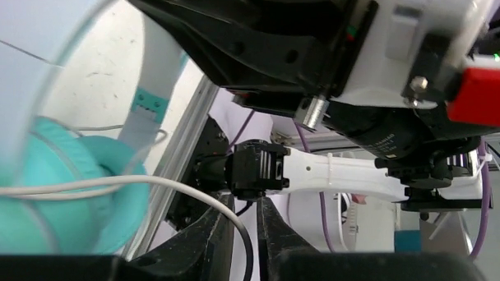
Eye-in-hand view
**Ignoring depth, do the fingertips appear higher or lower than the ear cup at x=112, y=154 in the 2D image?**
lower

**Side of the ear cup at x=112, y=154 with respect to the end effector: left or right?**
left

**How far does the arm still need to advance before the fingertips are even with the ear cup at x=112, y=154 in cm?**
7.1

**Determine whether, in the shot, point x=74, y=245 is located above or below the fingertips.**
below

